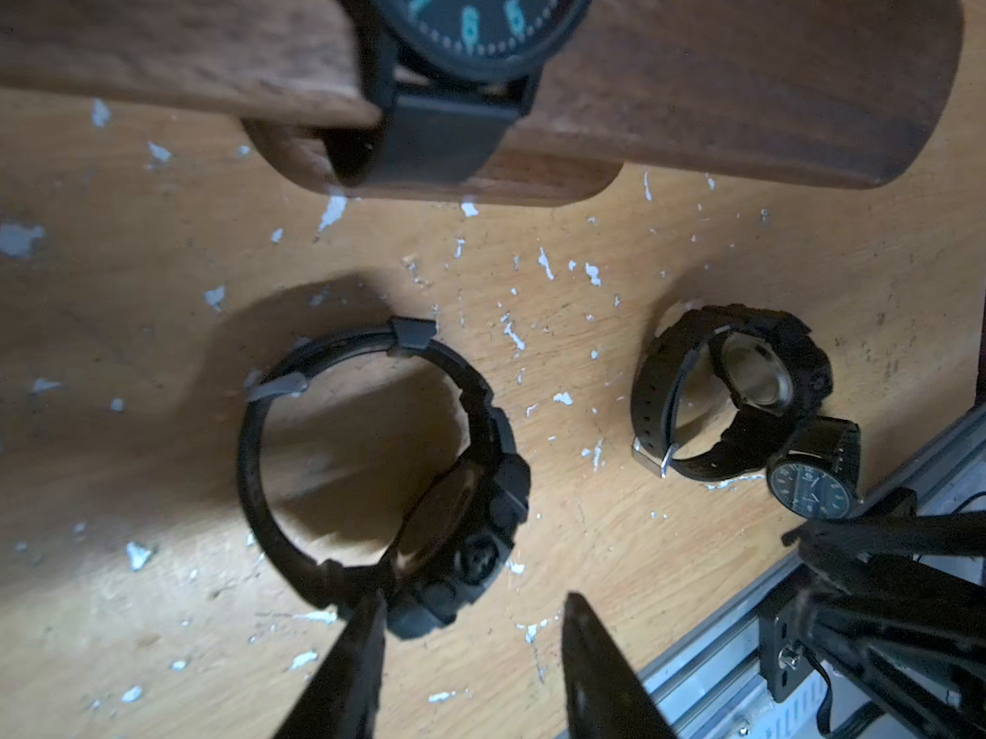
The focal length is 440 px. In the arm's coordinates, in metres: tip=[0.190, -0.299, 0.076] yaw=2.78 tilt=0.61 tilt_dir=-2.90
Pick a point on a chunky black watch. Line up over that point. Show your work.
Chunky black watch: at (384, 484)
Where the gripper would land: (368, 498)
Error right in the picture ~ 0.005 m
Error up in the picture ~ 0.003 m
Picture right, in the arm's axes = (cos(yaw), sin(yaw)) = (cos(2.78), sin(2.78)) = (-0.935, 0.354)
Picture up, in the arm's axes = (-sin(yaw), cos(yaw)) = (-0.354, -0.935)
Move = error right * picture right + error up * picture up = 0.005 * (-0.935, 0.354) + 0.003 * (-0.354, -0.935) = (-0.006, -0.001) m
Goal = tip + move = (0.190, -0.299) + (-0.006, -0.001) = (0.184, -0.300) m
Length of the move = sqrt((-0.006)**2 + (-0.001)**2) = 0.006 m
Lined up before the move (within 0.02 m)? 0.006 < 0.02, so yes
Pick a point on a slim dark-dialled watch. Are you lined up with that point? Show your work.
Slim dark-dialled watch: at (813, 487)
Where the gripper would land: (368, 498)
Error right in the picture ~ 0.245 m
Error up in the picture ~ -0.038 m (measured parallel to the ground, though from here the point appears above the landing spot)
Picture right, in the arm's axes = (cos(yaw), sin(yaw)) = (cos(2.78), sin(2.78)) = (-0.935, 0.354)
Picture up, in the arm's axes = (-sin(yaw), cos(yaw)) = (-0.354, -0.935)
Move = error right * picture right + error up * picture up = 0.245 * (-0.935, 0.354) + (-0.038) * (-0.354, -0.935) = (-0.216, 0.122) m
Goal = tip + move = (0.190, -0.299) + (-0.216, 0.122) = (-0.026, -0.177) m
Length of the move = sqrt((-0.216)**2 + 0.122**2) = 0.248 m
Lined up (within 0.02 m)? 0.248 >= 0.02, so no
